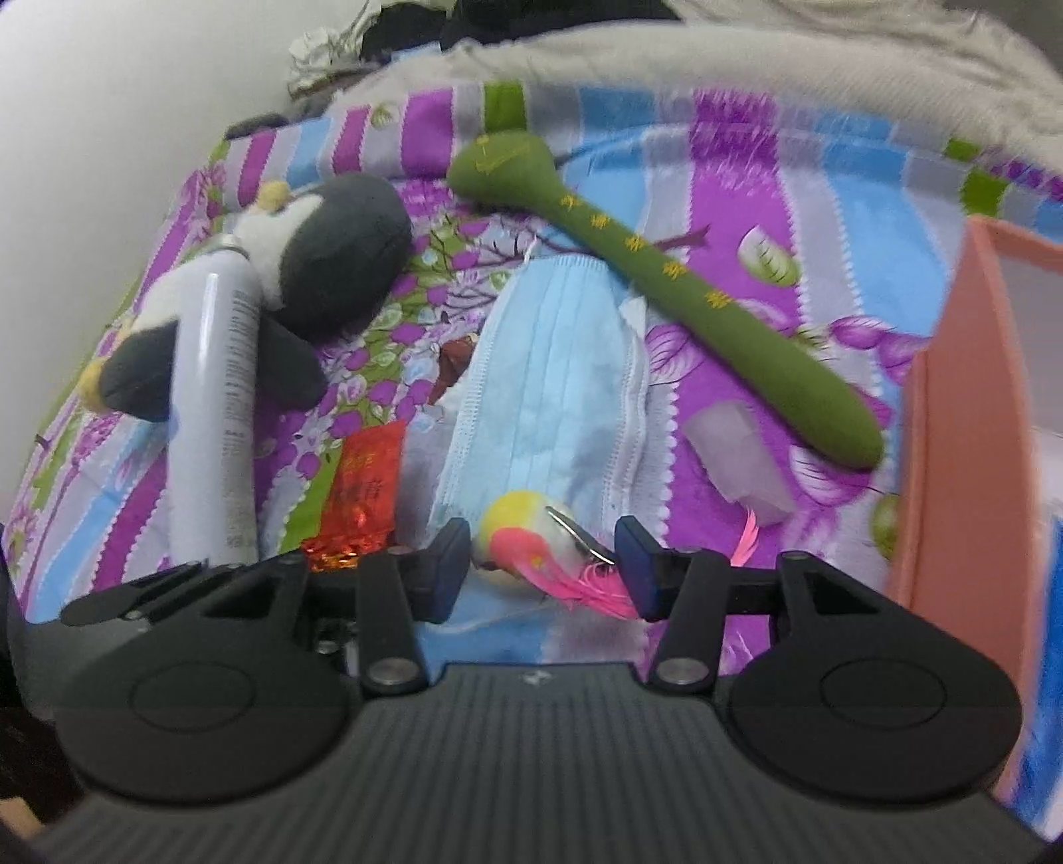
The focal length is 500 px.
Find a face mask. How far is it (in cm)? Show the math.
Position in the image: (551, 415)
Endpoints: (466, 384), (645, 421)
Span in the image = √((645 - 466)² + (421 - 384)²) = 183 px
Actual span ≈ 9.4 cm
Distance = focal length · actual span / span in the image = 500 · 9.4 / 183 = 25.7 cm
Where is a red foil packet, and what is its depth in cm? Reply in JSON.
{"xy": [359, 508], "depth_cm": 21.9}
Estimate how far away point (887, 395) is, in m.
0.220
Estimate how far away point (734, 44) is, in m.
0.365
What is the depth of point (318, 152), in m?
0.529
